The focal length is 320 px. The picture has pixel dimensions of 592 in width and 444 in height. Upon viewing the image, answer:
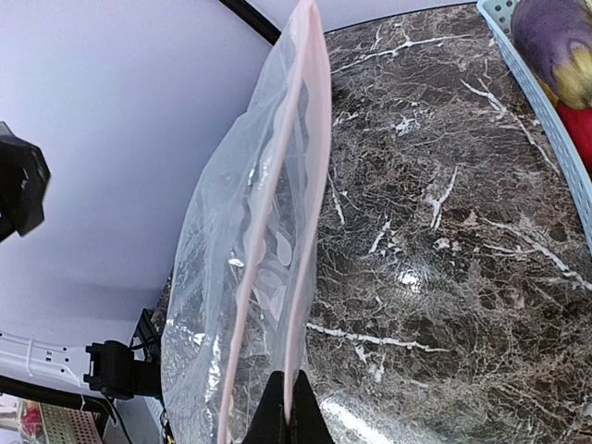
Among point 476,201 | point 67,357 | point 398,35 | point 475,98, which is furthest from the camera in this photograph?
point 398,35

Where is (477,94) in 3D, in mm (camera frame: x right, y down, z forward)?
(215, -144, 294)

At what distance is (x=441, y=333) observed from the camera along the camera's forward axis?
0.24m

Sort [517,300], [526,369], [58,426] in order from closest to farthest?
[526,369]
[517,300]
[58,426]

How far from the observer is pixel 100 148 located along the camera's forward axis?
0.53 m

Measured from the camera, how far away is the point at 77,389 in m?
0.56

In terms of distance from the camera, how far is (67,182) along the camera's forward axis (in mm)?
500

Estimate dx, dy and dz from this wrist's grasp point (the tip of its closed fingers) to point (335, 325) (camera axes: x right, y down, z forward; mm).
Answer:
(50, 56, 225)

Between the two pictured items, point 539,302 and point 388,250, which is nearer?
point 539,302

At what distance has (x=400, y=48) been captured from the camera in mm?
408

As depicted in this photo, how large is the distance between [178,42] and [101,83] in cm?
18.6

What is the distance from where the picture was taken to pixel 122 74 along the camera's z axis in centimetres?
52.2

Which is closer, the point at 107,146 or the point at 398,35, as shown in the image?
the point at 398,35

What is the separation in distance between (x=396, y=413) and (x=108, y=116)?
2.127 feet

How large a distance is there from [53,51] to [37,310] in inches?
20.29

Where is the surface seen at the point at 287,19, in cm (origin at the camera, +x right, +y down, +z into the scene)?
(0.0, -46.8, 63.1)

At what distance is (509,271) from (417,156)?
162 mm

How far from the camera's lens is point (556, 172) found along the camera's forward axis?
0.690ft

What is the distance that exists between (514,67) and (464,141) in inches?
3.91

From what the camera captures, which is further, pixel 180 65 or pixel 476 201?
pixel 180 65

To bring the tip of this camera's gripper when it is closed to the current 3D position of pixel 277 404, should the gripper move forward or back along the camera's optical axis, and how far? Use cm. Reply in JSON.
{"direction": "back", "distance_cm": 2.2}

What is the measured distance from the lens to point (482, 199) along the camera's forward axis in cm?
25.7

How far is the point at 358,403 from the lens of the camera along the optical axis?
0.864ft

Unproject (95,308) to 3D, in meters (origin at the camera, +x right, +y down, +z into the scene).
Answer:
(-0.410, 0.184, 0.577)

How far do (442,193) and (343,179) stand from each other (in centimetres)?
13.4

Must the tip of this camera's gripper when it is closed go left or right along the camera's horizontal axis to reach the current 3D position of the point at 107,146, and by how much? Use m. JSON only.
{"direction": "left", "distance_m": 0.349}

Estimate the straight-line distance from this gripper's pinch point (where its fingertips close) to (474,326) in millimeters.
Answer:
205
